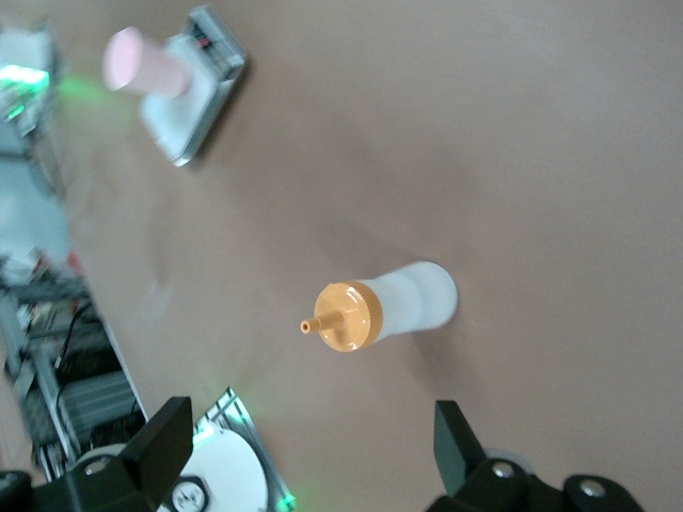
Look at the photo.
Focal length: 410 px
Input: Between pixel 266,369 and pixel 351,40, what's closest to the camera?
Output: pixel 351,40
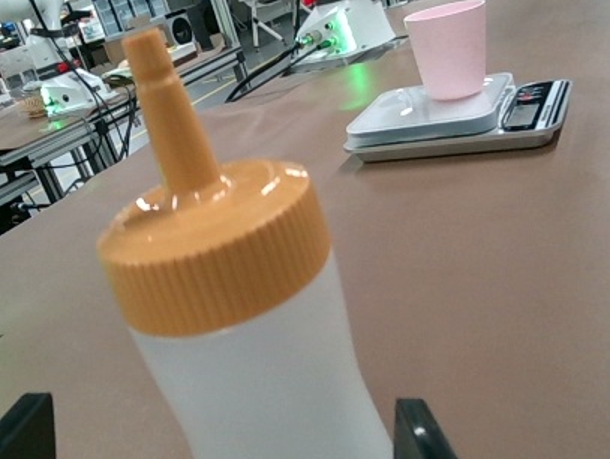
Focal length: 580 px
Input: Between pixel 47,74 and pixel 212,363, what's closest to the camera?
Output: pixel 212,363
